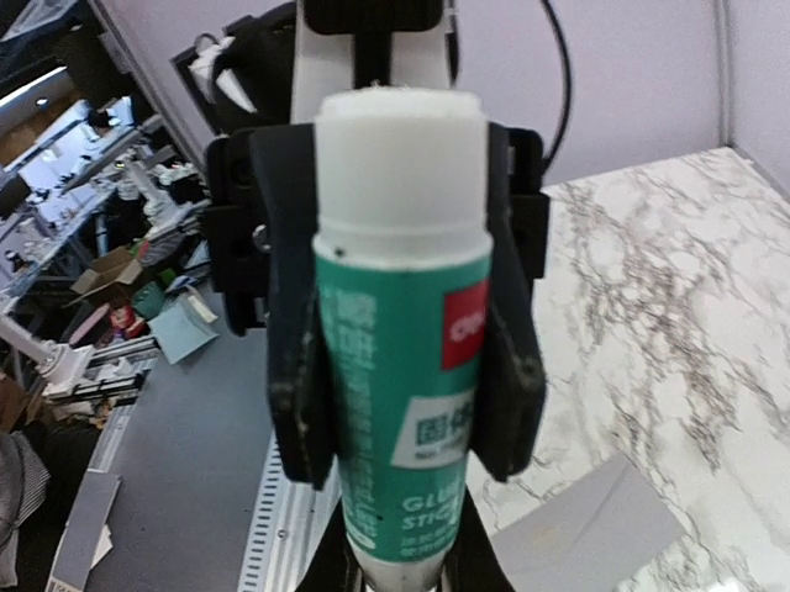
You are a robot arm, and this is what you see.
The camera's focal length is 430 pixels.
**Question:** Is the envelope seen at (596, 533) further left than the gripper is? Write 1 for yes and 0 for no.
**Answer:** 0

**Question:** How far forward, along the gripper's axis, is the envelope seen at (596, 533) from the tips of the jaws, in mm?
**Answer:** 123 mm.

